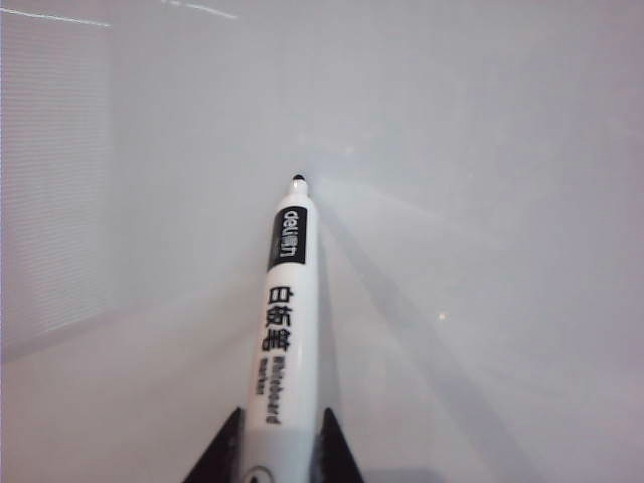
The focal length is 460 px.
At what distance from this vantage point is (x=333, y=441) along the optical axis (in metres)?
0.08
